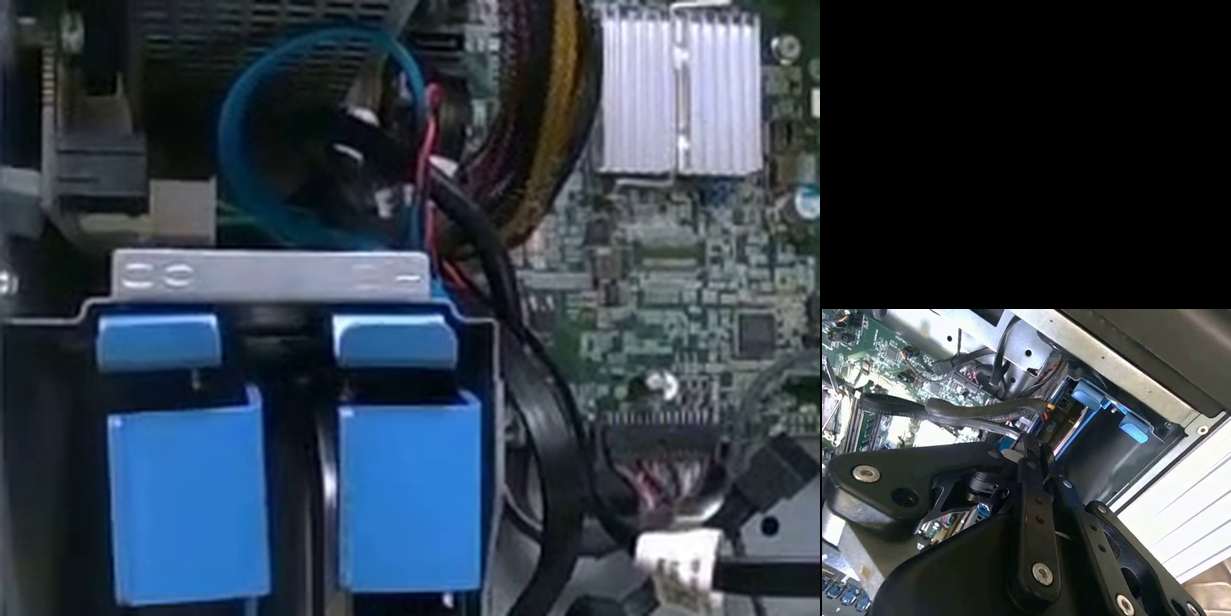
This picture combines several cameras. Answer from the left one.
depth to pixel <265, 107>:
234 mm.
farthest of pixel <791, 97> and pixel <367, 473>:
Pixel <791, 97>.
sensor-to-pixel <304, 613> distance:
174 mm.
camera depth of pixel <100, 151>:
176 mm.
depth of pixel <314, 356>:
170 mm.
